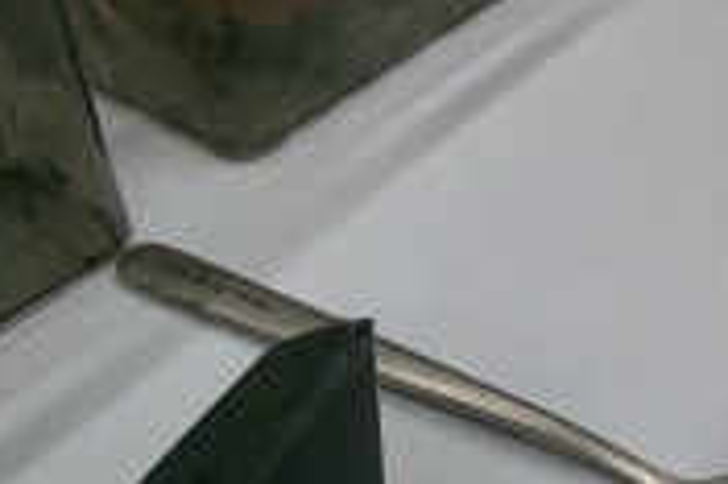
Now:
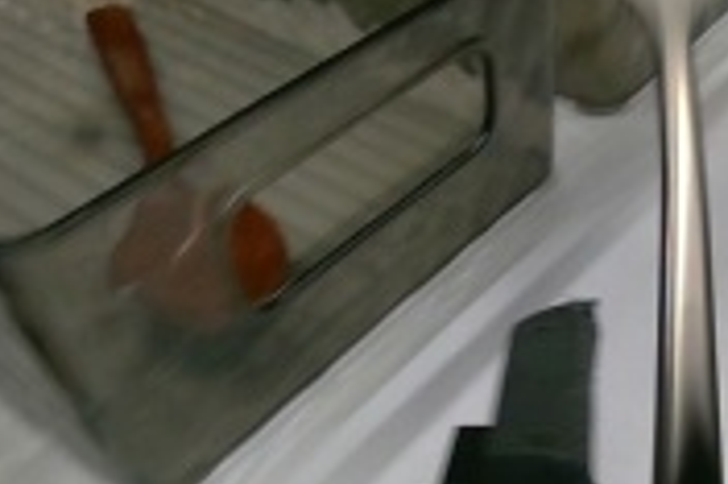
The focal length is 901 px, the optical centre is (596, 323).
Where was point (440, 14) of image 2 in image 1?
out of view
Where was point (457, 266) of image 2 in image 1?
[476, 24]
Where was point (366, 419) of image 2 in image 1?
[412, 116]
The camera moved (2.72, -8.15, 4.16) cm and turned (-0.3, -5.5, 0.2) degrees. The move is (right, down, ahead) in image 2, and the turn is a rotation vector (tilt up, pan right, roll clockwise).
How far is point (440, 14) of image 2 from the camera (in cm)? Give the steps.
In image 1: out of view, so can't triangulate
Depth by eye ≈ 19.4 cm
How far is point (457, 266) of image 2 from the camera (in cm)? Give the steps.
In image 1: (476, 24)
Lens distortion: small
Corrected for the turn = (476, 24) rotated by (0.3, 5.5, -0.2) degrees = (562, 21)
Parallax in y = 21 − 266 = -245 px
Pixels from centre = 21 − 323 = -302 px
Depth = (focal length × move down − pixels from centre × move ahead) ÷ parallax = (901 × (-8.15) − (-302) × 4.16) ÷ (-245) = (-7343.15 − (-1256.32)) ÷ (-245) = -6086.83 ÷ (-245) = 24.8 cm
